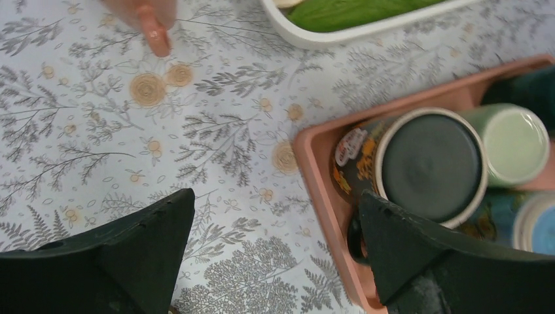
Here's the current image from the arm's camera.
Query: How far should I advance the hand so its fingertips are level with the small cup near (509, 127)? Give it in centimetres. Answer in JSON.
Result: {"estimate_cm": 11.3}
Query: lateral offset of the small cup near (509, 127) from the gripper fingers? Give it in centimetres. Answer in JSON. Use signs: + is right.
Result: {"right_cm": 22.2}
